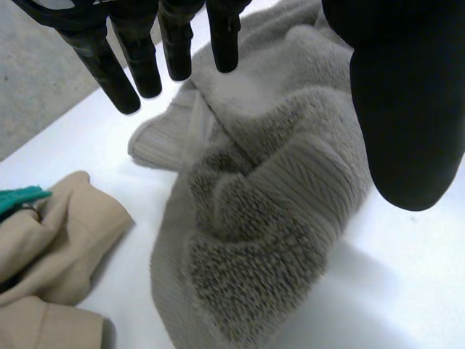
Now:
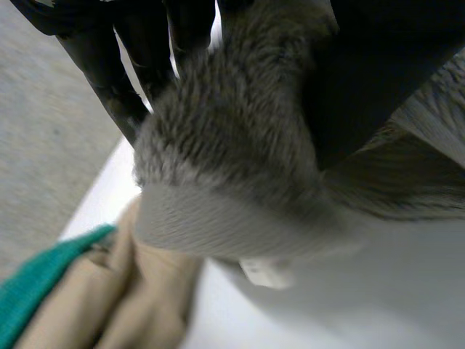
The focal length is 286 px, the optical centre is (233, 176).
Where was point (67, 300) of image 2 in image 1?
[1, 242]
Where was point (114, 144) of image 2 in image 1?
[65, 110]
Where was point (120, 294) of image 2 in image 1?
[47, 248]
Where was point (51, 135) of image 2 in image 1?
out of view
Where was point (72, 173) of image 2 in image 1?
[10, 122]
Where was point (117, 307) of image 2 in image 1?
[41, 257]
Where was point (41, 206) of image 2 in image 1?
out of view
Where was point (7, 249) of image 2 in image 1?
out of view
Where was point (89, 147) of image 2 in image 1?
[37, 103]
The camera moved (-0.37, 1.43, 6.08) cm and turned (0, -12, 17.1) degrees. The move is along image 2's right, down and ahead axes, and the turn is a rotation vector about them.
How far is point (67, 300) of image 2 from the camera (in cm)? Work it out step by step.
Same point in image 1: (1, 242)
Lens distortion: small
Without the rotation = (1, 242) rotated by (0, 12, -17.1) degrees = (111, 283)
Disparity in x = 111 − 67 = 44 px
Pixels from centre = 111 − 233 = -122 px
Depth = (focal length × move right − pixels from centre × move ahead) ÷ disparity = (286 × (-0.37) − (-122) × 6.08) ÷ 44 = (-105.82 − (-741.76)) ÷ 44 = 635.94 ÷ 44 = 14.5 cm
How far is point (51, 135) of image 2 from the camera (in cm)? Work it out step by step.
Same point in image 1: out of view, so can't triangulate
Depth by eye ≈ 46.9 cm
